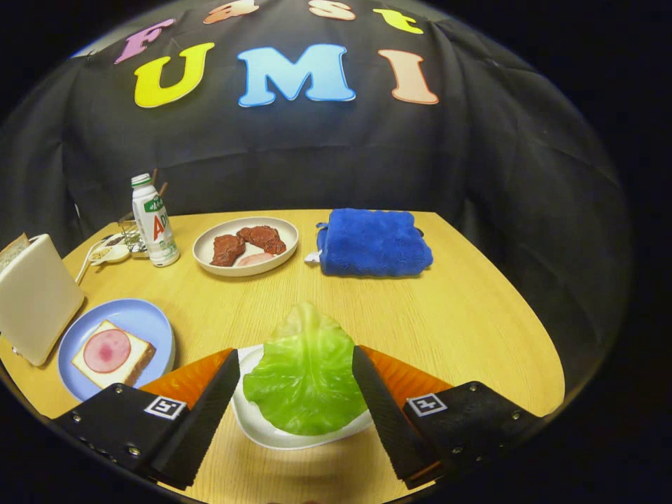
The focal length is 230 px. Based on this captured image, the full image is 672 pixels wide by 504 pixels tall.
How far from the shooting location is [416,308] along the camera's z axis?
0.979 feet

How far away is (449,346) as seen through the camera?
0.760ft

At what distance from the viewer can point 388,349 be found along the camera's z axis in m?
0.233

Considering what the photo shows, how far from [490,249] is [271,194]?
75.3cm

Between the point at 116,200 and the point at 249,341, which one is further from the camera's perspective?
the point at 116,200

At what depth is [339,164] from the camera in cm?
62.6

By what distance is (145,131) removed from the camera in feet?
1.371

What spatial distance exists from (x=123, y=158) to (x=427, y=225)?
0.984 meters

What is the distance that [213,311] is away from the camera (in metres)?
0.272

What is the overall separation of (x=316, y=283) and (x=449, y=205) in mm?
634

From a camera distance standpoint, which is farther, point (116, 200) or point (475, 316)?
point (116, 200)

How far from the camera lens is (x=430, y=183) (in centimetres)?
67.8

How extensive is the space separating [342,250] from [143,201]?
36.1cm

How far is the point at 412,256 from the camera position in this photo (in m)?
0.338

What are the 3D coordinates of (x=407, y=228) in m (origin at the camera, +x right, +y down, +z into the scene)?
(0.121, -0.045, 0.364)

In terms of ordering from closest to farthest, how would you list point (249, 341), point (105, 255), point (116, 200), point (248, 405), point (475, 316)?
point (248, 405), point (249, 341), point (475, 316), point (105, 255), point (116, 200)

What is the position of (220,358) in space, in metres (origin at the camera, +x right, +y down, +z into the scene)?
(-0.068, 0.076, 0.110)
